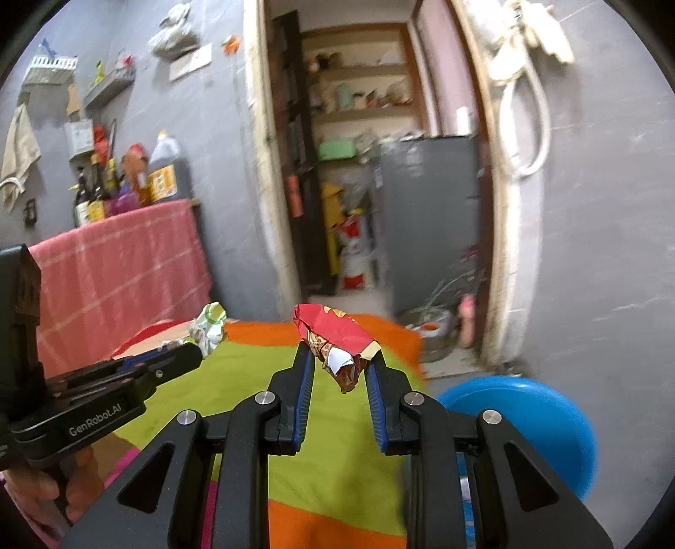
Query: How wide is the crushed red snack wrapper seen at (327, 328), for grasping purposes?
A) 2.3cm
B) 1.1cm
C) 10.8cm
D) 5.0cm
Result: A
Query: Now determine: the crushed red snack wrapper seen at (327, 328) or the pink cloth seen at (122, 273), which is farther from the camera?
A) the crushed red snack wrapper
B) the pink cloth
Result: B
